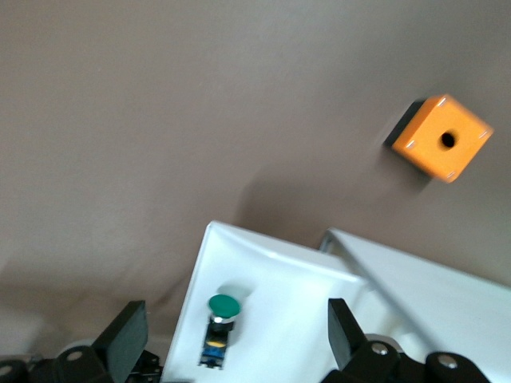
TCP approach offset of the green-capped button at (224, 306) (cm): 16.6
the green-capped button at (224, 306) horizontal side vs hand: left
